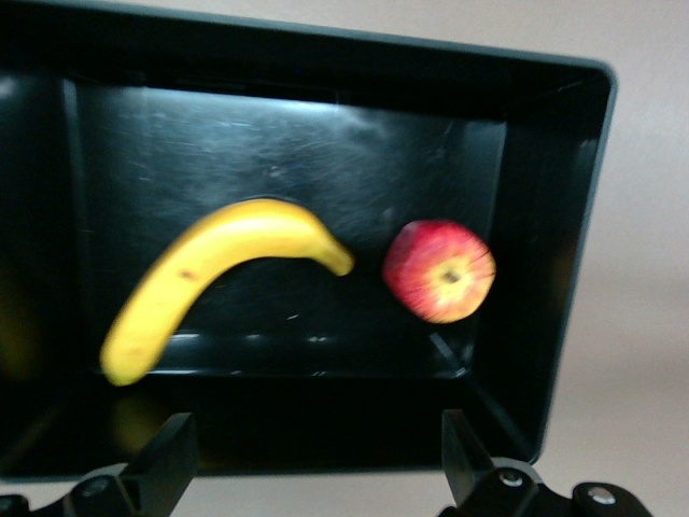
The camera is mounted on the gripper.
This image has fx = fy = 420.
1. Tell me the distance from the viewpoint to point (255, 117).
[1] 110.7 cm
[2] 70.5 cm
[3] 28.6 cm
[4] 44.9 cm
3
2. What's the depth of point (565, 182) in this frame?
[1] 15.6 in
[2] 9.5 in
2
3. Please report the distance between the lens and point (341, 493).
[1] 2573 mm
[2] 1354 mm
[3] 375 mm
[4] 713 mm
3
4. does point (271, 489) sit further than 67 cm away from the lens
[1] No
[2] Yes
1
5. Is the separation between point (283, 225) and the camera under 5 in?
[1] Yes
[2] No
2
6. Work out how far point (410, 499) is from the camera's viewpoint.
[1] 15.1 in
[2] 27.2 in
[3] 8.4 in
1
